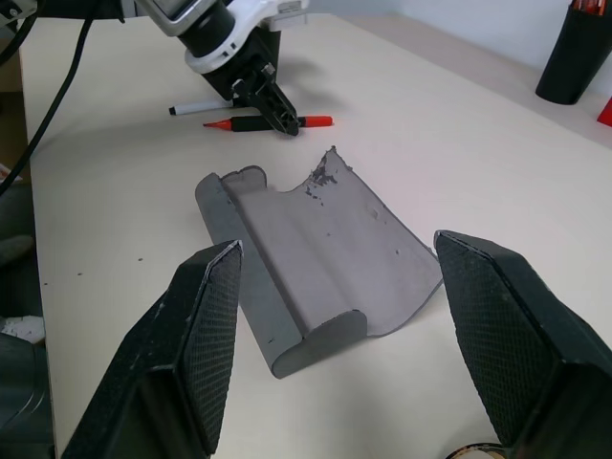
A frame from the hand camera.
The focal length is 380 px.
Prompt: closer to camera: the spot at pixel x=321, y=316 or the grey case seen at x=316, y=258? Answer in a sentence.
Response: Pretty sure it's the spot at pixel x=321, y=316.

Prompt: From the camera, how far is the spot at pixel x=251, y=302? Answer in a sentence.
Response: The spot at pixel x=251, y=302 sits about 21.2 centimeters away.

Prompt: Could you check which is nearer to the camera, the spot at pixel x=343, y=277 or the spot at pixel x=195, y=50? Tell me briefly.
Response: Closer: the spot at pixel x=343, y=277

